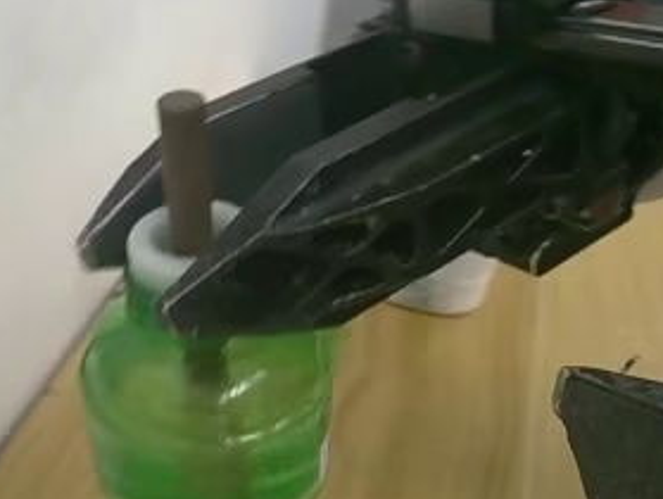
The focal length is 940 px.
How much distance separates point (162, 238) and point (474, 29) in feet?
0.211

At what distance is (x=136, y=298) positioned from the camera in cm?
14.1

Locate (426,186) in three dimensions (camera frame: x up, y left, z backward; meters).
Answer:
(0.009, -0.012, -0.135)

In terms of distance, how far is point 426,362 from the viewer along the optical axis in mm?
413

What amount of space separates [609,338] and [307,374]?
1.041 feet

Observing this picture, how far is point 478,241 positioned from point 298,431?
42 mm

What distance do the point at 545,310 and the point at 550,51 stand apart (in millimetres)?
312

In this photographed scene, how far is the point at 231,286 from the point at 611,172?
7.1 cm

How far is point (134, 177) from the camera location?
0.501 ft

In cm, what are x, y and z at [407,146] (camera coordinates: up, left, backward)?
(1.5, -1.0, -14.3)

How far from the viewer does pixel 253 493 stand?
0.516 feet

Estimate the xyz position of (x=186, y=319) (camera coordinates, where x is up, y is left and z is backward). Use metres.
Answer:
(-0.009, 0.020, -0.127)

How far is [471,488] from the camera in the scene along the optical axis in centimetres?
35.0

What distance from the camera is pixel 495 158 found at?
14.4 cm

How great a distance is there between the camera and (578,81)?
0.156m

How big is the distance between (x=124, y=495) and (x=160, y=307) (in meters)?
0.052

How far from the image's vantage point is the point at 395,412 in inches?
15.08

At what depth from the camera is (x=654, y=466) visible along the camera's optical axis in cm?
9.1
